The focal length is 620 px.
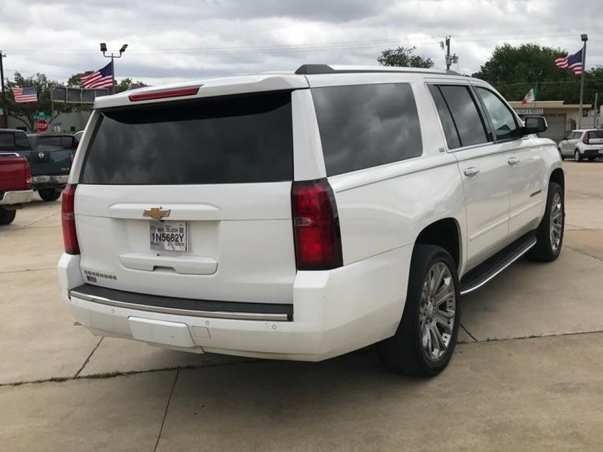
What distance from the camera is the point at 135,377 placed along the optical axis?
4293 mm

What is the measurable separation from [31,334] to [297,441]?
2975 mm

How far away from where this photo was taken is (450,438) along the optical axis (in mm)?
3252

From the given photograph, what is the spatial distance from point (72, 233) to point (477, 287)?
2.77m

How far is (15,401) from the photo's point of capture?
3.97 meters

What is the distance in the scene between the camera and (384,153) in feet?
11.9

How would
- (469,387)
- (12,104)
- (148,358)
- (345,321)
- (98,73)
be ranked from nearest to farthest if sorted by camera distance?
(345,321) < (469,387) < (148,358) < (98,73) < (12,104)

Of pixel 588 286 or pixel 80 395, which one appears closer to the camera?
pixel 80 395

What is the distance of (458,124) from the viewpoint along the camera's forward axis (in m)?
4.67

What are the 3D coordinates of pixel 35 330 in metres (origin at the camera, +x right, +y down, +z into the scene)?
(-2.28, 0.90, 5.33)

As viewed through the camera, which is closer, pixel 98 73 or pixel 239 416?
pixel 239 416

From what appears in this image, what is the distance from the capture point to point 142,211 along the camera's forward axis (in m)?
3.39

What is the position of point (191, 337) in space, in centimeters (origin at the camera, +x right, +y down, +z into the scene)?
(-57, 58, 325)

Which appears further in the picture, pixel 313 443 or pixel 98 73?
pixel 98 73

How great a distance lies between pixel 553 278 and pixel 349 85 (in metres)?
3.76

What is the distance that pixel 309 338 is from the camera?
10.0 feet

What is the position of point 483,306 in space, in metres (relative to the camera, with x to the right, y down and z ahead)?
(1.57, 0.70, 5.41)

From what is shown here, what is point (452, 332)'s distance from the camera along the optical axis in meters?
4.12

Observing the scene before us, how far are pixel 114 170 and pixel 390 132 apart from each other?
165 centimetres

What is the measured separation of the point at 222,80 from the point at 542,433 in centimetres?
250

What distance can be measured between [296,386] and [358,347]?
84 centimetres

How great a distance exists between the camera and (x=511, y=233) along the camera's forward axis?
5.44 metres

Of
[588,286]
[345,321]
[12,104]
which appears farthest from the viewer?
[12,104]
